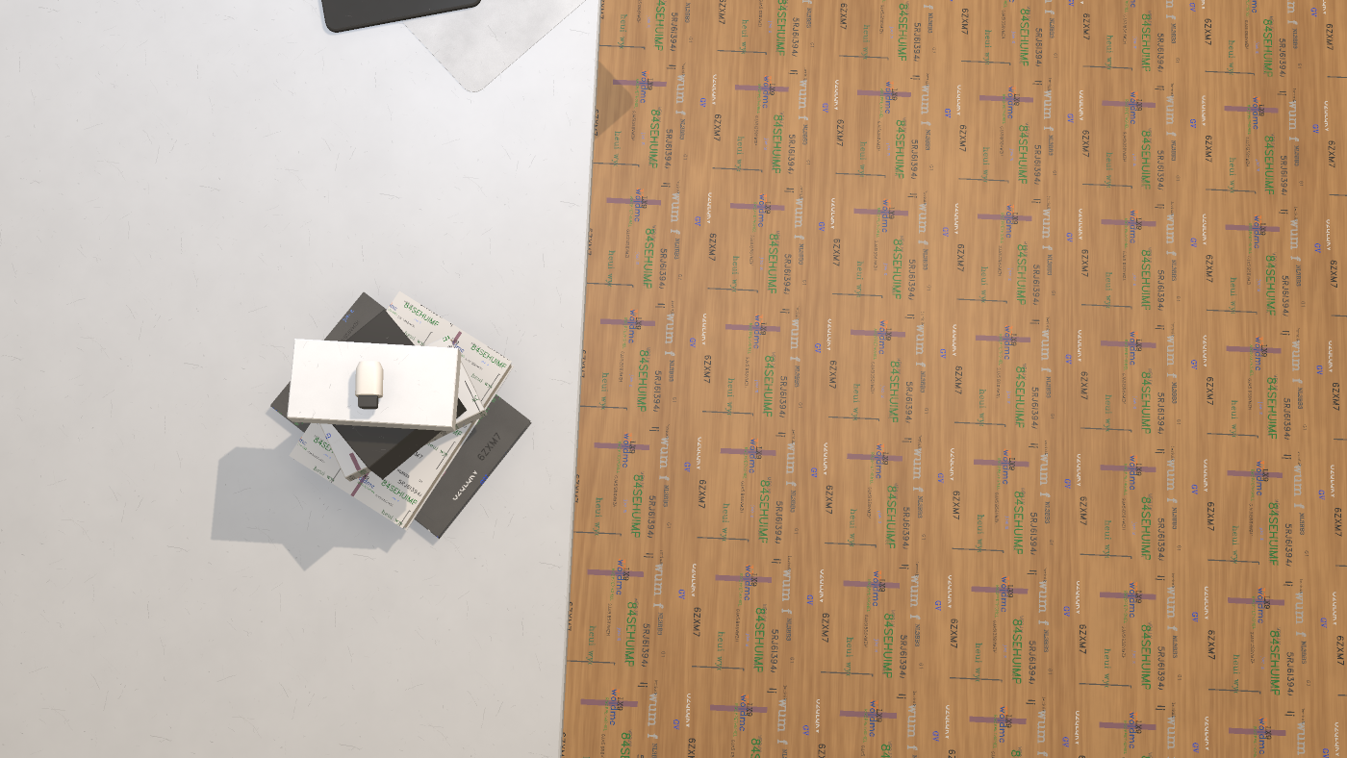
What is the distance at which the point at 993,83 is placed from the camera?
2655 mm

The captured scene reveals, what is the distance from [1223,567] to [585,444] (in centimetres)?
89.2

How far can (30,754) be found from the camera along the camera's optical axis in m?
1.740

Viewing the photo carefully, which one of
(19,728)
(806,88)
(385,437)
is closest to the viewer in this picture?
(385,437)

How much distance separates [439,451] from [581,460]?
816mm

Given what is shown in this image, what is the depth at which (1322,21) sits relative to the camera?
2.672 metres

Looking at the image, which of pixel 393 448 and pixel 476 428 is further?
pixel 476 428

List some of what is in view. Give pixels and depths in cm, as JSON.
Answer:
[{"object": "plug", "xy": [368, 384], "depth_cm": 159.8}]

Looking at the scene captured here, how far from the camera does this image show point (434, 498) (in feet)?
5.803

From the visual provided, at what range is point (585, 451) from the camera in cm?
256.2

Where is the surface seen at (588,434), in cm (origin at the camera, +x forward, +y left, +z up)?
(256.6, 11.8, -7.7)

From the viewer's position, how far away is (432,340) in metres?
1.769

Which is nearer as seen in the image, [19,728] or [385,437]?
[385,437]

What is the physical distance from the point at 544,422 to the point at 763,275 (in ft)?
2.852

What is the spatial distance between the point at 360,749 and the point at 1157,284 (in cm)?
139.0

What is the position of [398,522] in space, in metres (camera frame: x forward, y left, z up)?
(1.739, 0.258, -0.135)

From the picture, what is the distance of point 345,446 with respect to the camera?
1721mm

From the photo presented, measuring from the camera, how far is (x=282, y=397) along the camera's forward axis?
70.27 inches
